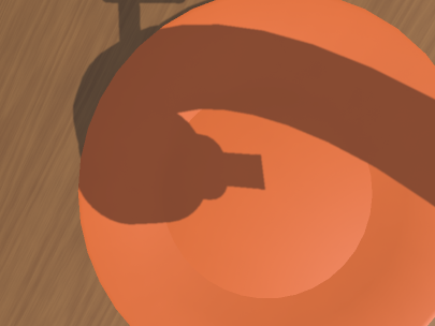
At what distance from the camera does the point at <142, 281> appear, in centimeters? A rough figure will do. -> The camera is 24 centimeters from the point at <142, 281>.
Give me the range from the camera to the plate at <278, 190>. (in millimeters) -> Somewhere near 233 millimeters.
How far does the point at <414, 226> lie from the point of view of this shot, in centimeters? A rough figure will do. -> Around 20 centimeters.
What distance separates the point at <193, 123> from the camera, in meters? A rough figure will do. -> Its depth is about 0.26 meters.
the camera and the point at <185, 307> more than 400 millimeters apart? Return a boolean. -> false
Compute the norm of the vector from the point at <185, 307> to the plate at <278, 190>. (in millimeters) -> Approximately 111 millimeters.
